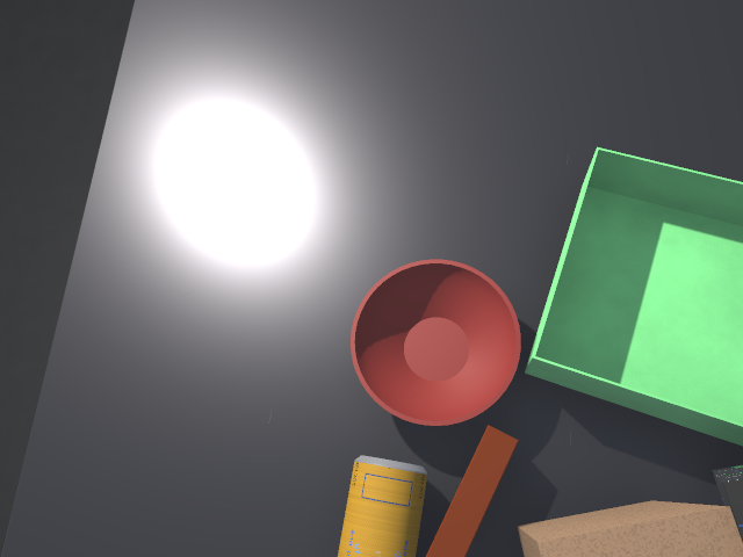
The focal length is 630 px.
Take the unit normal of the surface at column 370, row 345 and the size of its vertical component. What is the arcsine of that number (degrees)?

44

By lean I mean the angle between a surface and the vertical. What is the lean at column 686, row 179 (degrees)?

0

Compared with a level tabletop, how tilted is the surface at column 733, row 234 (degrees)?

0

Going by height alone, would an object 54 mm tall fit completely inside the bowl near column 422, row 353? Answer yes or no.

no

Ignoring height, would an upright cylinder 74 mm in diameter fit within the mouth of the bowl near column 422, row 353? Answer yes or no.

yes

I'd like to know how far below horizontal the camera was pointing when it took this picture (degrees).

70

